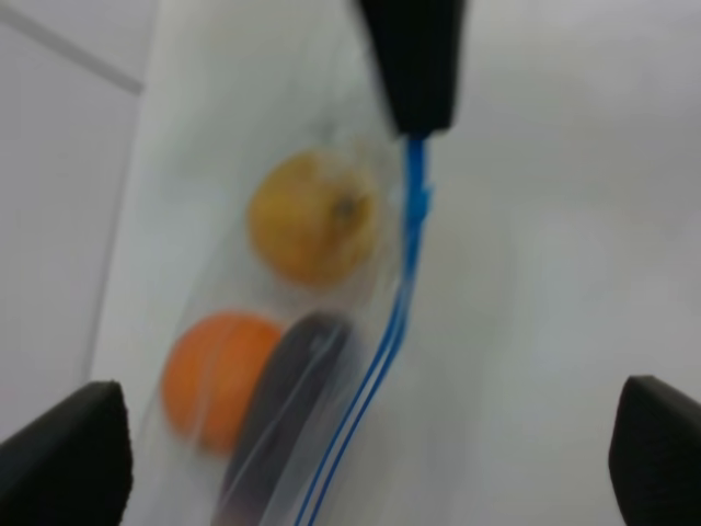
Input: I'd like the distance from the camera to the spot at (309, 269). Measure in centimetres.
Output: approximately 36.8 centimetres
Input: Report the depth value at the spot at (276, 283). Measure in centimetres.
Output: approximately 44.5 centimetres
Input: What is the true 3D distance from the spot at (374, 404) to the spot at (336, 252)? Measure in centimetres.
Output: approximately 9.1 centimetres
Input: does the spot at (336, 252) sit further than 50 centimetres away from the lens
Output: nope
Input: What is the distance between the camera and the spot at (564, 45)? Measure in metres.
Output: approximately 0.377 metres
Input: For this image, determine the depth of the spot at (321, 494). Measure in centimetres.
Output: approximately 38.2 centimetres
